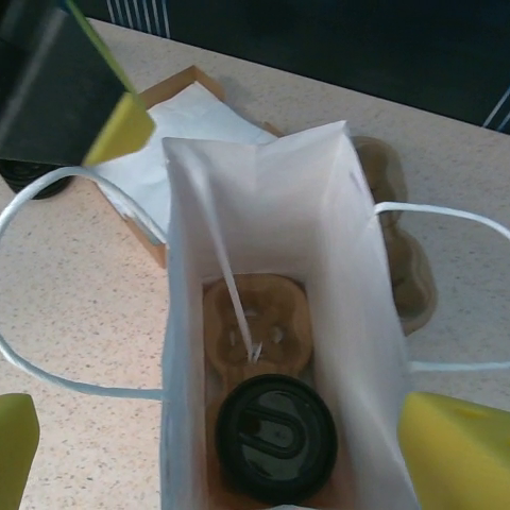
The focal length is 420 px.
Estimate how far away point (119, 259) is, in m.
0.51
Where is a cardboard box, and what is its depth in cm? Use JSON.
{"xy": [174, 84], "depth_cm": 57.8}
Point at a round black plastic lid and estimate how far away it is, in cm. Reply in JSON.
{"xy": [276, 435], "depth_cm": 29.7}
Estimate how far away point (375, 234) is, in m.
0.21
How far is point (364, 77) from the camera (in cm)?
58.9
